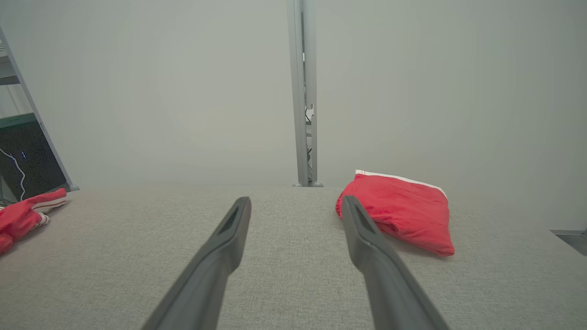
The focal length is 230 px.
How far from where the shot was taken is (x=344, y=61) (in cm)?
62.7

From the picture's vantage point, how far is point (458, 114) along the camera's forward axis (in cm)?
63.3

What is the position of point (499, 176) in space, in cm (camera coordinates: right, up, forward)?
(65.0, 2.2, 68.7)

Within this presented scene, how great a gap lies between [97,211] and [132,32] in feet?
1.84

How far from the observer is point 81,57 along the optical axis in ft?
2.28

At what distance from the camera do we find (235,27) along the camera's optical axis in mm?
621

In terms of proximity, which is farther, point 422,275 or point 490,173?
point 490,173

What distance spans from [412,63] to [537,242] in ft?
1.67

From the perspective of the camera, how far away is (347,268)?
0.858ft

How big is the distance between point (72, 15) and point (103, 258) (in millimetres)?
823

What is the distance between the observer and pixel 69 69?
0.71m

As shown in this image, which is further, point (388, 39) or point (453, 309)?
point (388, 39)

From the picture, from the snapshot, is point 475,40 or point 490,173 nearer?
point 475,40

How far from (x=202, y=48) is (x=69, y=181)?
804 millimetres

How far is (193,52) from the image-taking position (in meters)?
0.66

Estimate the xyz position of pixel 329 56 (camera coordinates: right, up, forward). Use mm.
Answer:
(103, 358, 628)

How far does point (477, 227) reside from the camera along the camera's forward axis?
32.9cm
